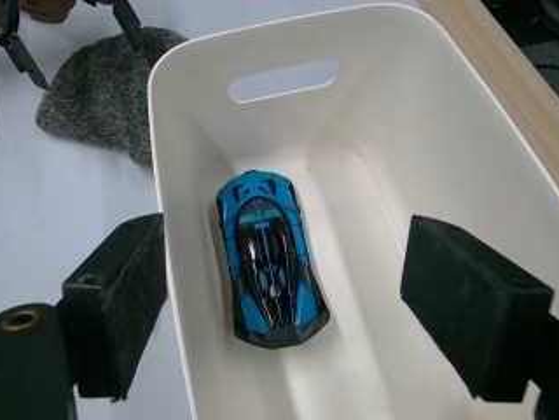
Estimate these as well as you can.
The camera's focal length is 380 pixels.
So which is further, the smooth matt cream plastic bin at [435, 114] or the spot at [0, 193]?
=> The spot at [0, 193] is the farther one.
How far does the spot at [77, 161] lie from the point of view of this shot? (Unit: meters)
=> I'd estimate 0.360 metres.
how far between the spot at [385, 319] and the glossy blue toy car at [271, 258]
(Unit: meters)
=> Somewhere around 0.102 metres.
